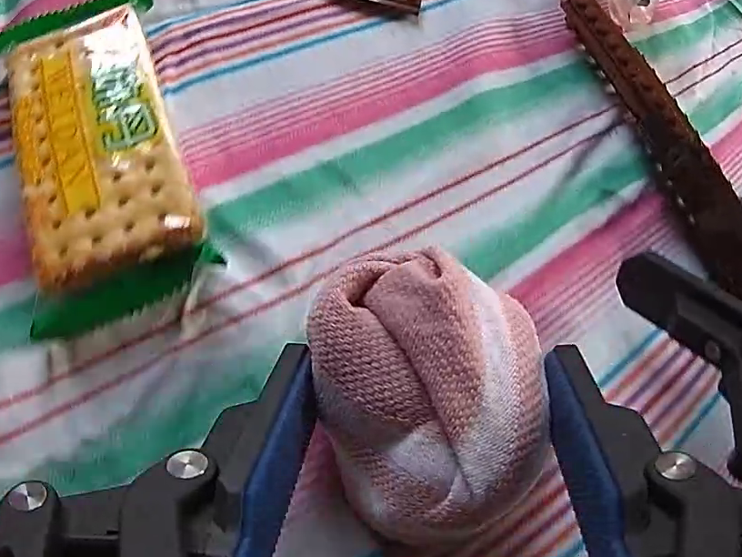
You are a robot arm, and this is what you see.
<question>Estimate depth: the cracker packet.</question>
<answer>0.123 m</answer>
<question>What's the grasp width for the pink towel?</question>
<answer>0.047 m</answer>
